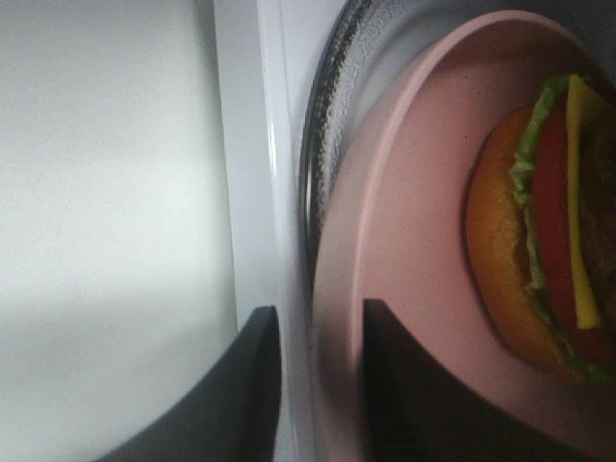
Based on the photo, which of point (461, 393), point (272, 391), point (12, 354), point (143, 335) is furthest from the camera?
point (143, 335)

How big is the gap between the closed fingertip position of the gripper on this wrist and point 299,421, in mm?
28

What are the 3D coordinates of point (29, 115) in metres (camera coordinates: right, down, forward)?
(-0.083, -0.029, 0.145)

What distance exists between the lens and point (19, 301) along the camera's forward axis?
140mm

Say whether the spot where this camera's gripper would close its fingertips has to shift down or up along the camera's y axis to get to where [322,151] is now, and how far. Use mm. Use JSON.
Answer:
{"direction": "up", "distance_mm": 49}

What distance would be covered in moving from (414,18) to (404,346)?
134mm

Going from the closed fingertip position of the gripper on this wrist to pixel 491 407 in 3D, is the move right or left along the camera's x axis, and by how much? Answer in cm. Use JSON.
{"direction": "right", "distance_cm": 2.7}

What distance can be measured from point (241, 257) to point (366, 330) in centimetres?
5.8

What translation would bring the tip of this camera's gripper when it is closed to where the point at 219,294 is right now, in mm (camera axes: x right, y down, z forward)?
(-33, -1, 57)

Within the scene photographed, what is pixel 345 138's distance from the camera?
0.496 ft

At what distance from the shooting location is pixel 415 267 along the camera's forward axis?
0.165m

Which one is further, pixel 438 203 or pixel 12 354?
pixel 438 203

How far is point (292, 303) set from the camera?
5.28 inches

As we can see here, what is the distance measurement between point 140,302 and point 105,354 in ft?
0.061

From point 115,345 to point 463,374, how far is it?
0.119 metres

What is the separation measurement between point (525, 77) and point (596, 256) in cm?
7.8

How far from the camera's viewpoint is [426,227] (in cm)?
17.0

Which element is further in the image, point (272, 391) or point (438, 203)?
point (438, 203)

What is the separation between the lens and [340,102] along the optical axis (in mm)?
150

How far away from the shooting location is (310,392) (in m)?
0.134

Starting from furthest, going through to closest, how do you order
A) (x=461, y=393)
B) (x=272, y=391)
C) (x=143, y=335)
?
(x=143, y=335)
(x=272, y=391)
(x=461, y=393)

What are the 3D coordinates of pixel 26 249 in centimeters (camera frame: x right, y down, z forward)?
(-8.2, 1.1, 14.2)

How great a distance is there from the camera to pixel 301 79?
0.148m

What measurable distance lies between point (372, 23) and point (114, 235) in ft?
0.362

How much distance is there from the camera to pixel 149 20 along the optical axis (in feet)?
0.558

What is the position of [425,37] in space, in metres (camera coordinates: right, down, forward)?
(0.046, -0.068, 0.188)

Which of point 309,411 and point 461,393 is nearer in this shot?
point 461,393
